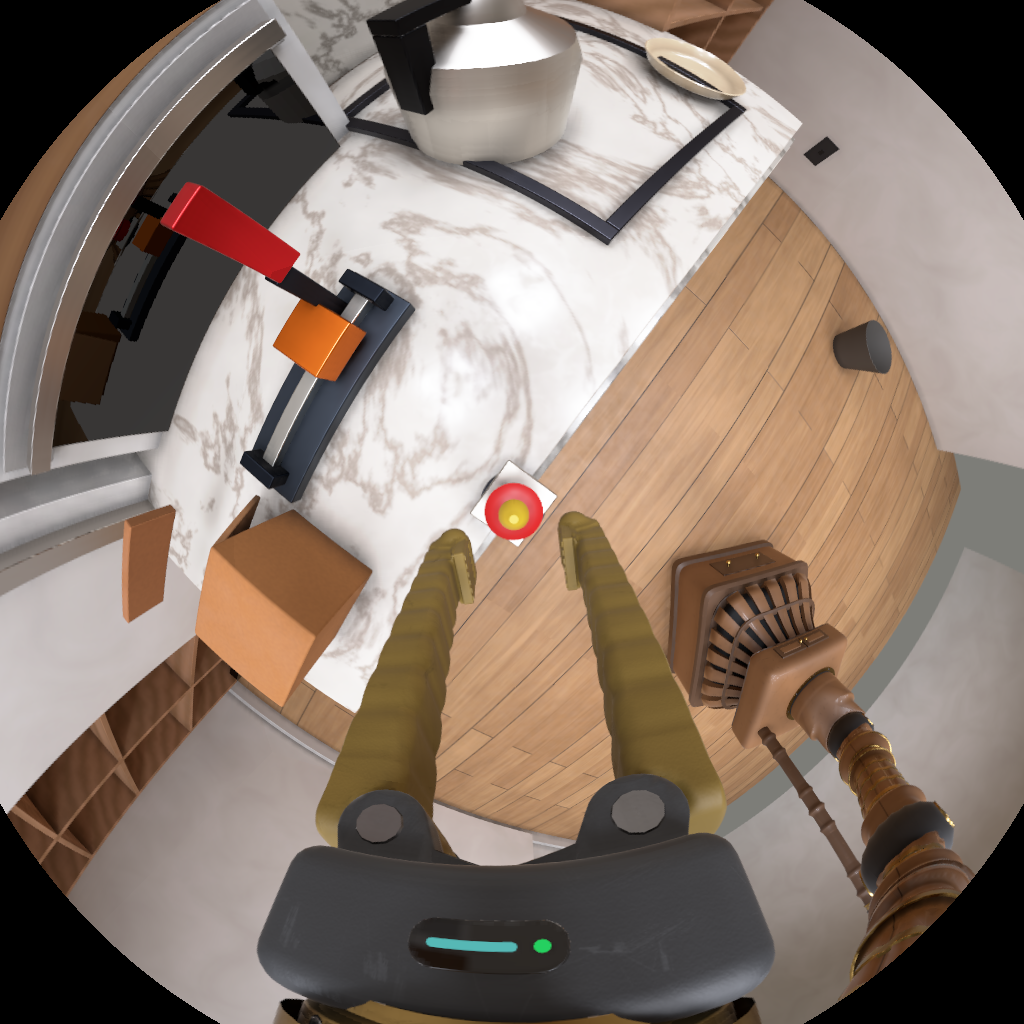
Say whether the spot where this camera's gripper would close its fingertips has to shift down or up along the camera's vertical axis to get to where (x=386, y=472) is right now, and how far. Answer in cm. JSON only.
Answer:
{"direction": "up", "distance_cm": 7.0}

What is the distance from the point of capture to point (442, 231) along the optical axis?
306mm

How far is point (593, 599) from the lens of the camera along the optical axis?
12.9 cm

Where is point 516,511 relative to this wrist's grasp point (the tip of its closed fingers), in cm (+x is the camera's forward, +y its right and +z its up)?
(8.0, 0.1, 2.7)

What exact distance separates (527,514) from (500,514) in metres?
0.02

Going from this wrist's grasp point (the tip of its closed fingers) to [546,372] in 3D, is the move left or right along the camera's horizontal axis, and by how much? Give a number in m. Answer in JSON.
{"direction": "right", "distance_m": 0.033}

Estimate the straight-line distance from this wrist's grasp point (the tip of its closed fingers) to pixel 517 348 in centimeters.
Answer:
22.4

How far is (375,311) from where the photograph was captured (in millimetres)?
309

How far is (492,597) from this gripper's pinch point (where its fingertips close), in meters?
1.22

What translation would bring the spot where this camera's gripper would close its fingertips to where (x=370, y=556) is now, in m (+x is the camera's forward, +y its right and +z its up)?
(0.163, -0.170, -0.026)

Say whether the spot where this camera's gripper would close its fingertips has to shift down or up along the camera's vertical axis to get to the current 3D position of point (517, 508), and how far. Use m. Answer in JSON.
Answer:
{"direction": "up", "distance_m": 0.029}

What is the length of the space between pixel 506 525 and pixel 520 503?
0.02 m

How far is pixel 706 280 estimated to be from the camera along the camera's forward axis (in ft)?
3.57

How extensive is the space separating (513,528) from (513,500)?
0.03 m

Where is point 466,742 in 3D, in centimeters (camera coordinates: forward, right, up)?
(161.9, -24.4, -123.7)

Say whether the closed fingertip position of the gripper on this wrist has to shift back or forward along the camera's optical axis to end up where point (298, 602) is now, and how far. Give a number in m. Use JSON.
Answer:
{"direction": "forward", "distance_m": 0.039}

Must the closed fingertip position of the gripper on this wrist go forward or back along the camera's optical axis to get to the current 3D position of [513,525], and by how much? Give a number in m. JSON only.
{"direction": "forward", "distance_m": 0.083}

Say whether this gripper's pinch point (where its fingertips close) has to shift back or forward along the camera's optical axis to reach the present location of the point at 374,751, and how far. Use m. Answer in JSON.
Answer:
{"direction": "back", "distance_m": 0.166}

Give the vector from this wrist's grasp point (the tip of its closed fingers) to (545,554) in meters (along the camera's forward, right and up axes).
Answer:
(1.127, 0.126, -0.137)

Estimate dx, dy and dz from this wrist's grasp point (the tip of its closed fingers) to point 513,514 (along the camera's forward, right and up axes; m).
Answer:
(0.077, -0.002, 0.024)
